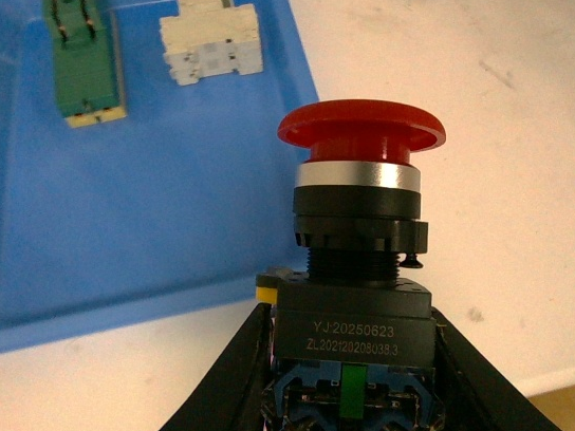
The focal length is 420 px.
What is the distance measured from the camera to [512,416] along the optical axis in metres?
0.065

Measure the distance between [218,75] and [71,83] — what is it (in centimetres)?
11.1

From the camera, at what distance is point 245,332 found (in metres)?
0.084

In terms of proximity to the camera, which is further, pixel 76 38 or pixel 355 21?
pixel 355 21

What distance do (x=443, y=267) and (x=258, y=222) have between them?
133mm

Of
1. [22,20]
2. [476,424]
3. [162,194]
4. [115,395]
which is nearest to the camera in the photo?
[476,424]

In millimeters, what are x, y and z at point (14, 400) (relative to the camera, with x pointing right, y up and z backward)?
(-163, -111, -255)

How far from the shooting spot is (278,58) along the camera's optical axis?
344mm

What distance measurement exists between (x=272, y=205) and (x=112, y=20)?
226 millimetres

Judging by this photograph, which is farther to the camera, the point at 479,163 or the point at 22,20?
the point at 22,20

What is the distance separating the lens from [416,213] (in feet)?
0.288

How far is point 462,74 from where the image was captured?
1.189 ft

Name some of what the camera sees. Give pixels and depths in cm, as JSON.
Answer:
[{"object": "button", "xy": [357, 210], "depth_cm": 8.2}]

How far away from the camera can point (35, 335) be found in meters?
0.242

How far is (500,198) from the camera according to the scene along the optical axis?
0.312 m

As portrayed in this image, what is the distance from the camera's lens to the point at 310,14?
39.1 cm

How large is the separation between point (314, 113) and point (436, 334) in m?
0.049

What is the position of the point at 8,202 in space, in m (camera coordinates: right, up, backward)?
(-0.200, 0.010, -0.309)
